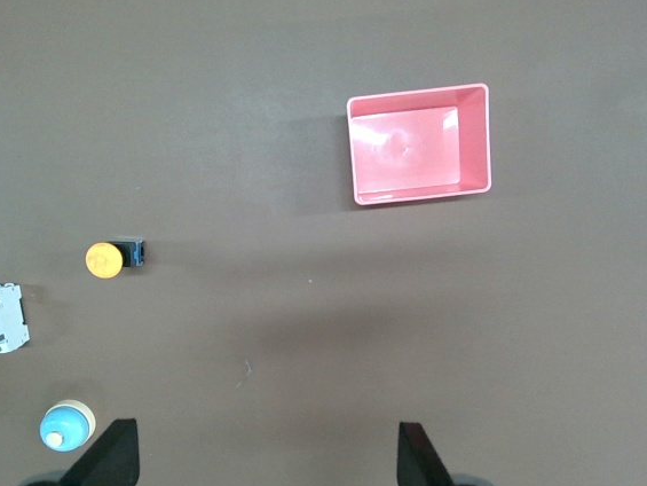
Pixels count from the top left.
If the yellow button @ (104,259) slid sideways at a constant speed, which way, left or right, would get it out of the photo later?
right
If the camera were level and pointing due south, would the yellow button @ (104,259) be toward the east or west?
east
